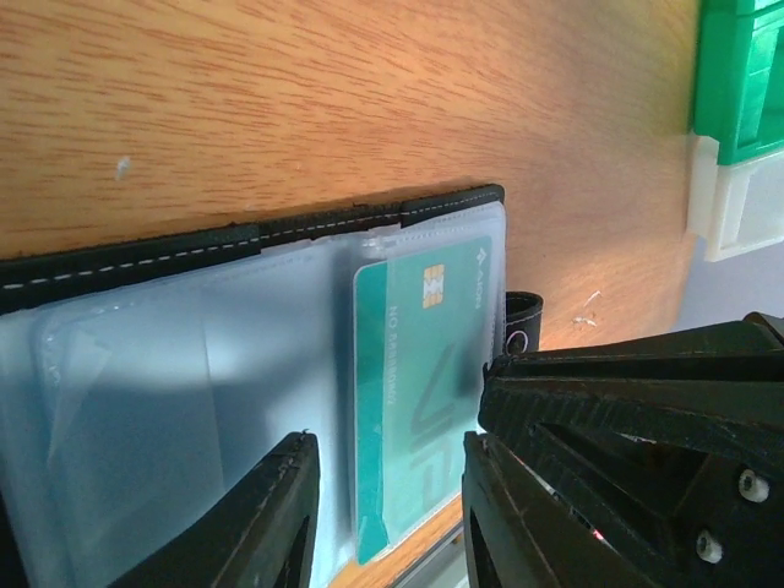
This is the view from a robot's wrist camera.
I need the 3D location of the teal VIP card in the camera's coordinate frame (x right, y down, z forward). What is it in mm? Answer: (9, 4, 122)
